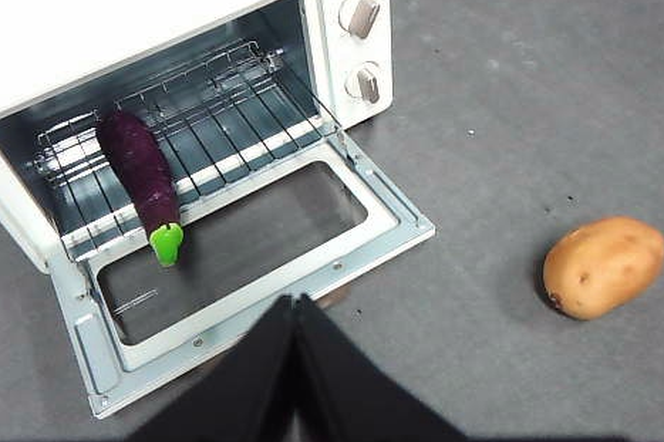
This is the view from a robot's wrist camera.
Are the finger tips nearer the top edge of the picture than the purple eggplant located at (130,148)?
No.

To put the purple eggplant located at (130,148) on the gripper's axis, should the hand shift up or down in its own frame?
In gripper coordinates, pointing straight at the purple eggplant located at (130,148) requires the gripper to move down.

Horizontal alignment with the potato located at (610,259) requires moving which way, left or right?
From the hand's current position, the potato located at (610,259) is to the right.

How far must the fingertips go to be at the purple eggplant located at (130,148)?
The separation between the fingertips and the purple eggplant located at (130,148) measures 43.4 cm.

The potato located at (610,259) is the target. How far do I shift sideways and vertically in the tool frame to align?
The alignment correction needed for the potato located at (610,259) in gripper coordinates is 22.4 cm right and 14.0 cm down.

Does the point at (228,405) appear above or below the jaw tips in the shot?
In the shot, the point at (228,405) is below the jaw tips.

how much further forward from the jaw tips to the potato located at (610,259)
In the pointing direction, the distance still to close between the jaws and the potato located at (610,259) is 30.9 cm.

